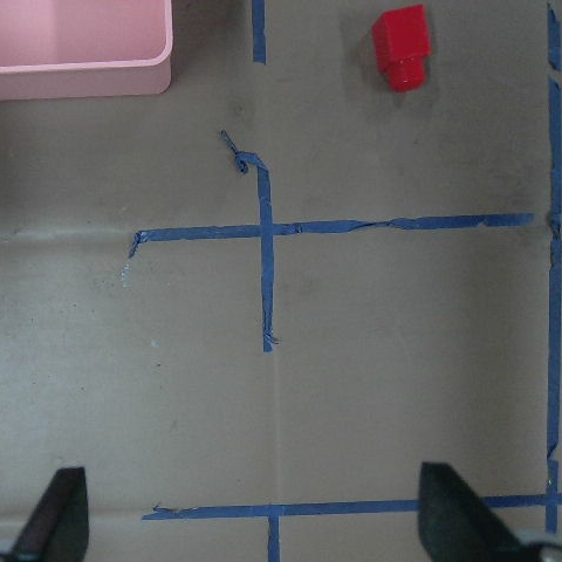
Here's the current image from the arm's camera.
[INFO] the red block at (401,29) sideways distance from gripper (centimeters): right: 13.0
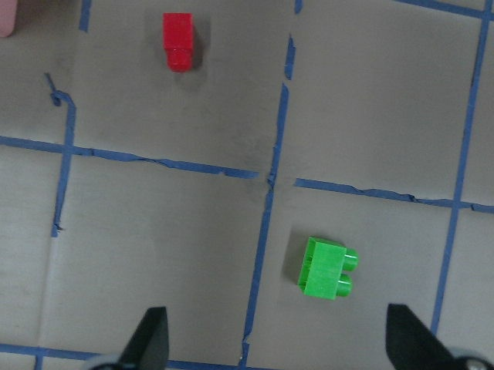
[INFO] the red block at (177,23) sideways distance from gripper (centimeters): left: 8.8
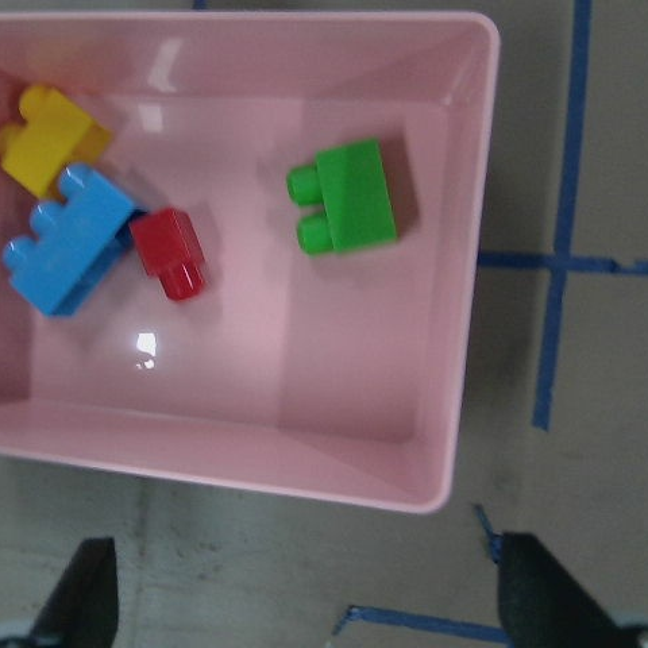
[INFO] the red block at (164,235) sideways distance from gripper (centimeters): left: 7.1
